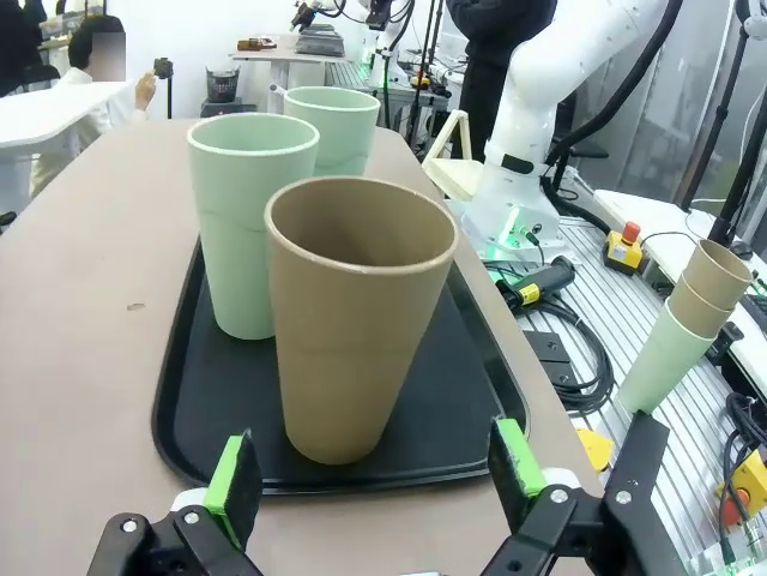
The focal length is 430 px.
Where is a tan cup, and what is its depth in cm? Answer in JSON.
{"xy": [354, 324], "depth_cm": 17.4}
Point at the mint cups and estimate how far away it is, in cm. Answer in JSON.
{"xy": [249, 222], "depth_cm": 25.8}
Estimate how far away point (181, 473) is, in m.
0.224
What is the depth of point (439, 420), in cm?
29.8
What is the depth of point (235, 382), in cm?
29.7
